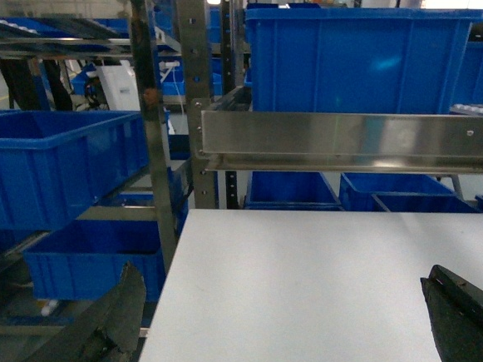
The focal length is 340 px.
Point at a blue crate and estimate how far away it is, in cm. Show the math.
Pixel: (322, 60)
Edge pixels: (252, 58), (461, 61)
Size in the image = √((461 - 252)² + (61 - 58)²) = 209 px
Physical size ≈ 32.8 cm
Distance = focal length × physical size / size in the image = 340 × 32.8 / 209 = 53.4 cm
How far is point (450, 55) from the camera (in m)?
0.514
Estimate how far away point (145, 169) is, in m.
1.045
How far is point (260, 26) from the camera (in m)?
0.503
